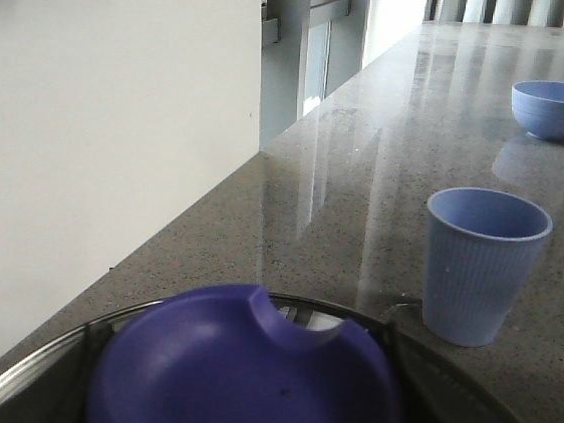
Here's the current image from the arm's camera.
Which lies at a shorter distance from the camera: the ribbed blue cup or the blue bowl?
the ribbed blue cup

How long is the ribbed blue cup, measured along its longest visible side? No need to be exact.
0.12 metres

